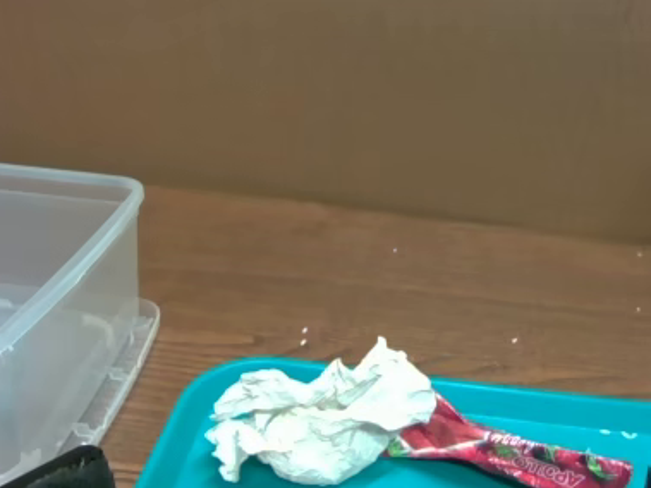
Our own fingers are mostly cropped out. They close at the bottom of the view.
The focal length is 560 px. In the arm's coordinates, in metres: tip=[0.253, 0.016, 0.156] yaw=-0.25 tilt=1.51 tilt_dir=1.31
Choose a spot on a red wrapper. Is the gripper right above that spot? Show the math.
Red wrapper: at (576, 475)
Spot straight below the gripper: below the picture
Error right in the picture ≈ 0.119 m
Error up in the picture ≈ 0.132 m
Picture right, in the arm's axes = (cos(yaw), sin(yaw)) = (cos(-0.25), sin(-0.25)) = (0.969, -0.247)
Picture up, in the arm's axes = (-sin(yaw), cos(yaw)) = (0.247, 0.969)
Move = error right × picture right + error up × picture up = 0.119 × (0.969, -0.247) + 0.132 × (0.247, 0.969) = (0.148, 0.099) m
Goal = tip + move = (0.253, 0.016) + (0.148, 0.099) = (0.401, 0.115) m
Distance to move = √(0.148² + 0.099²) = 0.178 m
Lined up (within 0.02 m)? 0.178 ≥ 0.02, so no
